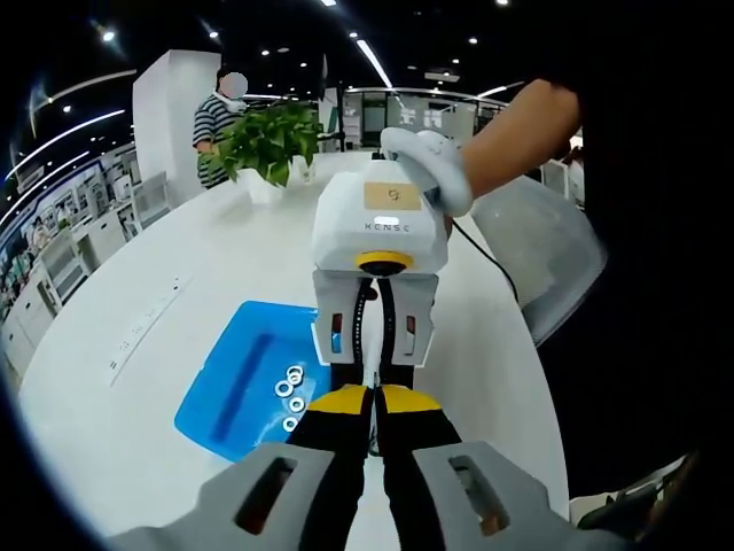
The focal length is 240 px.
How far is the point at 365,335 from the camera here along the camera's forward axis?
28.3 cm

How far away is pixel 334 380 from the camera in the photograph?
15.0 centimetres

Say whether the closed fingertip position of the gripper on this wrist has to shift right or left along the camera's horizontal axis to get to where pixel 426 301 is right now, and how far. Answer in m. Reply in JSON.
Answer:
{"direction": "right", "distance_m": 0.033}

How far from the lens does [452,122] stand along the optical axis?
4658 millimetres

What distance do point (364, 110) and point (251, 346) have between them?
6289mm

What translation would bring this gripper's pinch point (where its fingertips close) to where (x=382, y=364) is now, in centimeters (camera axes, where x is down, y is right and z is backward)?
(0.1, 0.4, -4.1)

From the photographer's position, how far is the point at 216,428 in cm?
16.4

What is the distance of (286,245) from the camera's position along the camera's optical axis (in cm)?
46.5

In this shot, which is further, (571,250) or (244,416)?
(571,250)

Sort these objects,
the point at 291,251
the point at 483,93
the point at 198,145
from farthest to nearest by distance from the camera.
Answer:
1. the point at 483,93
2. the point at 198,145
3. the point at 291,251

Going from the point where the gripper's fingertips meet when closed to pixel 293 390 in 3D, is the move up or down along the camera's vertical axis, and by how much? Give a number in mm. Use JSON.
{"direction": "down", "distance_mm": 56}

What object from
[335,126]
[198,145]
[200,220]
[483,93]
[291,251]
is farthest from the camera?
[483,93]

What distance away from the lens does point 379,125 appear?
515.4cm

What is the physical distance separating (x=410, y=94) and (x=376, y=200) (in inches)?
245.20

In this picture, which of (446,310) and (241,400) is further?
(446,310)

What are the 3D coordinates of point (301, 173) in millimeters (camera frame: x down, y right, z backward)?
(-386, -267, -828)

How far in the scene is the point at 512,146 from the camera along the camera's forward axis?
0.575ft

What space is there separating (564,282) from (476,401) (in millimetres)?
204

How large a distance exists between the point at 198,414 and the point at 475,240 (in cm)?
54.3

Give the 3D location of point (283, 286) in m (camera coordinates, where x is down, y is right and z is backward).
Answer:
(0.015, -0.136, -0.358)

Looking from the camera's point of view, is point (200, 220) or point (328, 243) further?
point (200, 220)

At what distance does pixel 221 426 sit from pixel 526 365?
1.116 ft

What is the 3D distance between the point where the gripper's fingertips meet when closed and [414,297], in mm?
67

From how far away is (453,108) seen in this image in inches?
175.07

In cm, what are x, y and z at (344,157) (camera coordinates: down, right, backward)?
(-76.3, -17.6, -142.3)

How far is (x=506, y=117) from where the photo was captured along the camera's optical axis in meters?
0.17

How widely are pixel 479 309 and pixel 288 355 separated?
258 millimetres
